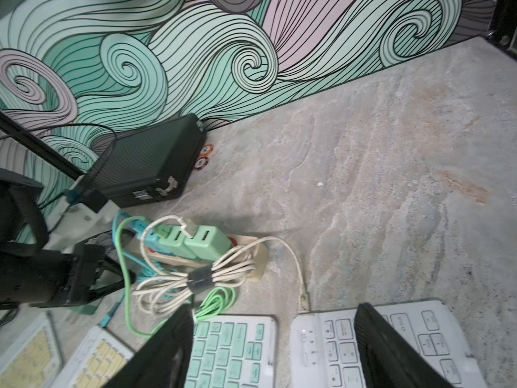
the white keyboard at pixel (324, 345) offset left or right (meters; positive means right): 0.05
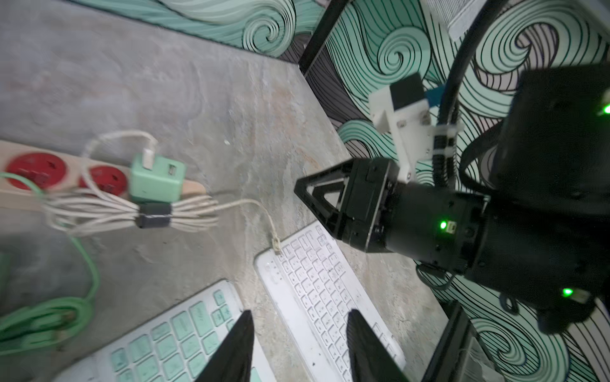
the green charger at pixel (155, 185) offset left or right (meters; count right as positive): -0.13
